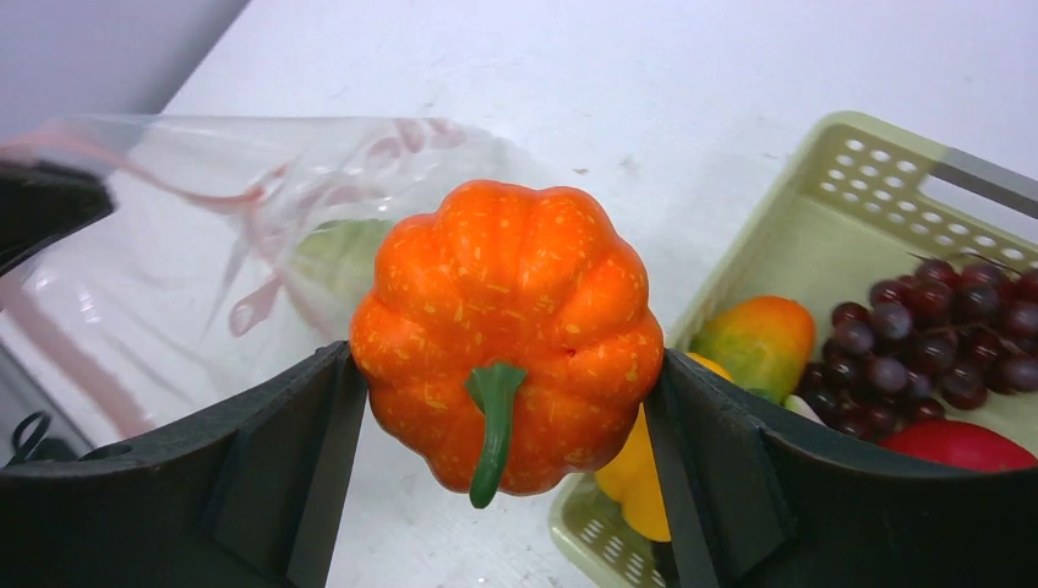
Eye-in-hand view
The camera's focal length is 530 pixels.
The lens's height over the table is 38.1cm.
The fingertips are 23.8cm off the table.
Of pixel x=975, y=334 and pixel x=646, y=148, pixel x=975, y=334 is higher.
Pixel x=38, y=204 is 25.5cm above the table.
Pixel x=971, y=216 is 5.6cm above the table.
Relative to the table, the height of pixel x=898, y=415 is 3.7cm.
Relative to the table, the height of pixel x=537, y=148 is 0.0cm.
